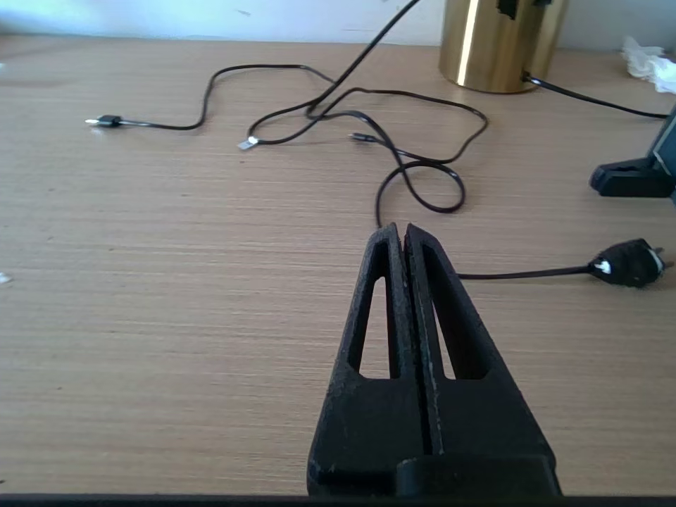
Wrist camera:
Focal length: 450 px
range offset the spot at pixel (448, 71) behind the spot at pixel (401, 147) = 8 centimeters
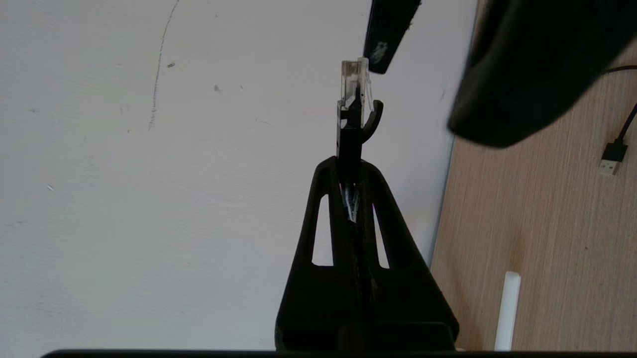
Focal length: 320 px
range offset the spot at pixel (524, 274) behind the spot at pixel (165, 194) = 5 centimeters
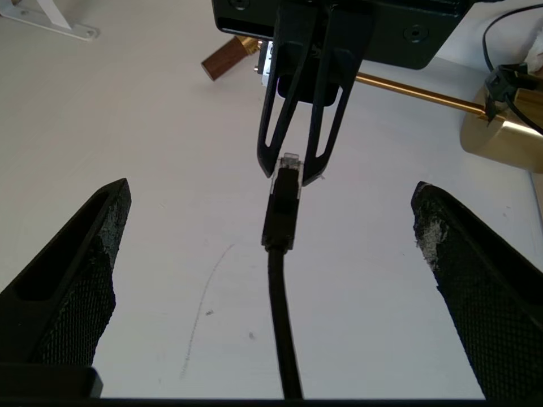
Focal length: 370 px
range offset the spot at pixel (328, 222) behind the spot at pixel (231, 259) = 7 centimeters
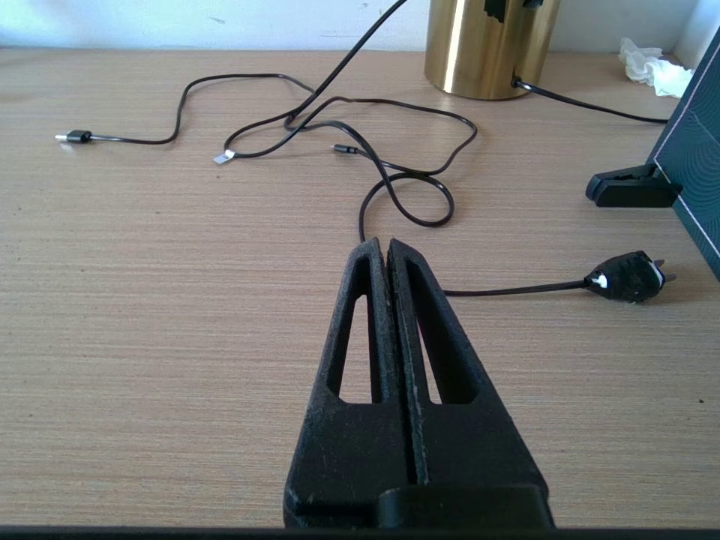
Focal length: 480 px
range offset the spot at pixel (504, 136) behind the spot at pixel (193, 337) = 16 centimeters
